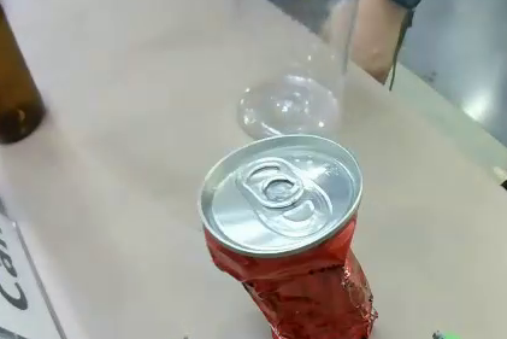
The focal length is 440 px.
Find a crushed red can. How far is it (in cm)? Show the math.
Position in the image: (281, 199)
Endpoints: (219, 267), (352, 253)
Size in pixels = √((352 - 219)² + (267 - 253)²) = 134 px
Actual size ≈ 4.1 cm
Depth = focal length × actual size / size in pixels = 440 × 4.1 / 134 = 13.5 cm
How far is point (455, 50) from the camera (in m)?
1.840
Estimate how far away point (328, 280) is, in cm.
14.1
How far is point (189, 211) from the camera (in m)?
0.269
